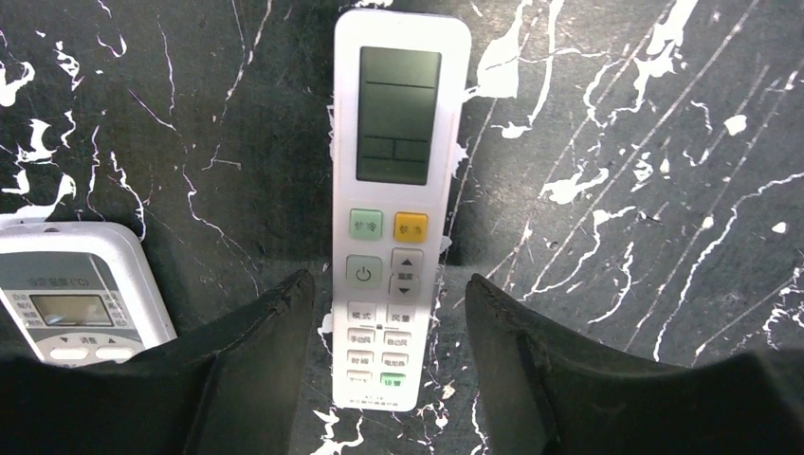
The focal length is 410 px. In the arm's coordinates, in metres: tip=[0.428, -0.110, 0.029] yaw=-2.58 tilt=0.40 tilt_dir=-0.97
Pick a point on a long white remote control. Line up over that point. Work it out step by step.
Long white remote control: at (400, 49)
Where the gripper would land: (388, 280)
Gap right in the picture: about 0.004 m
Gap up in the picture: about 0.078 m
Picture right, in the arm's axes = (cos(yaw), sin(yaw)) = (cos(-2.58), sin(-2.58)) = (-0.846, -0.533)
Picture up, in the arm's axes = (-sin(yaw), cos(yaw)) = (0.533, -0.846)
Move = gap right * picture right + gap up * picture up = 0.004 * (-0.846, -0.533) + 0.078 * (0.533, -0.846) = (0.038, -0.068) m
Target = tip + move = (0.428, -0.110) + (0.038, -0.068) = (0.466, -0.178) m
Length of the move = sqrt(0.038^2 + (-0.068)^2) = 0.078 m
Lined up to begin with (within 0.02 m)? 0.078 >= 0.02, so no
